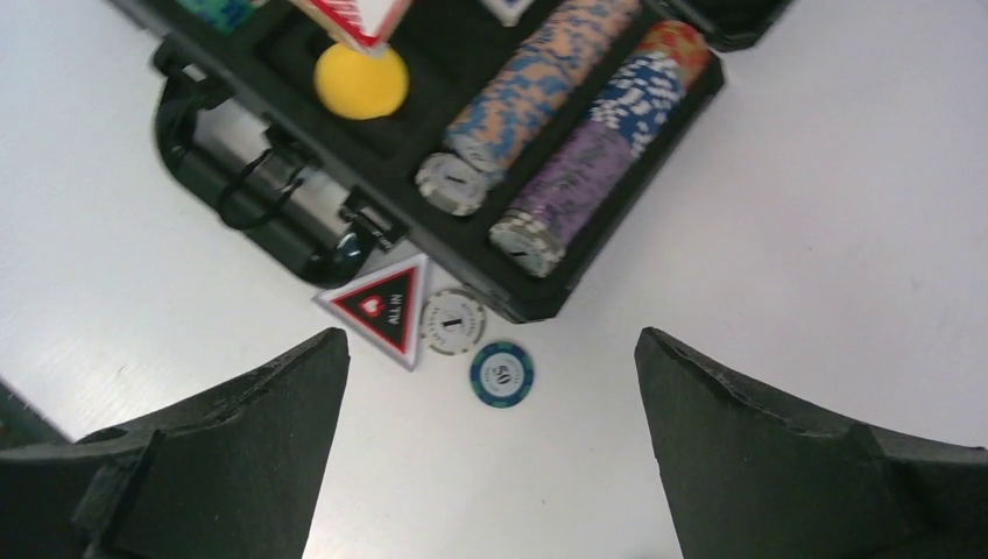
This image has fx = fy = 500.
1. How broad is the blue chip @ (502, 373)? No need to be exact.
Around 40 mm.
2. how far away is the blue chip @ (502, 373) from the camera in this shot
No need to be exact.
Around 308 mm.
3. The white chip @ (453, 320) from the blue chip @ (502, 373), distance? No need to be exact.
Around 44 mm.
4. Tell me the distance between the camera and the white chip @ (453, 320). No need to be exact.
Around 307 mm.
